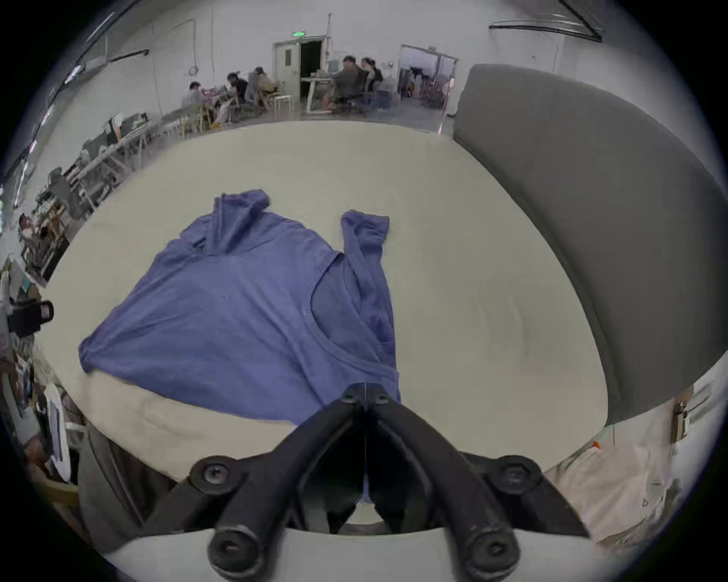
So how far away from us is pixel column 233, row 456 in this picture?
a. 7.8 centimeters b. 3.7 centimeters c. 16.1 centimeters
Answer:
c
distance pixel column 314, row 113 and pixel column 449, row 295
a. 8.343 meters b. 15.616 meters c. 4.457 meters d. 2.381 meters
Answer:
c
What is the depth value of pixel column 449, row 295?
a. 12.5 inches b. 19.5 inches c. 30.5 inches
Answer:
a
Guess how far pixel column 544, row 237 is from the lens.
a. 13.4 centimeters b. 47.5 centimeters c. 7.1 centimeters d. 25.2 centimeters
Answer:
b
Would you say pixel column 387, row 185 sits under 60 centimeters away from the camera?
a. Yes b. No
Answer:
a
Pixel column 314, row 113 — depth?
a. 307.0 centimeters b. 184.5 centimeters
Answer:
a
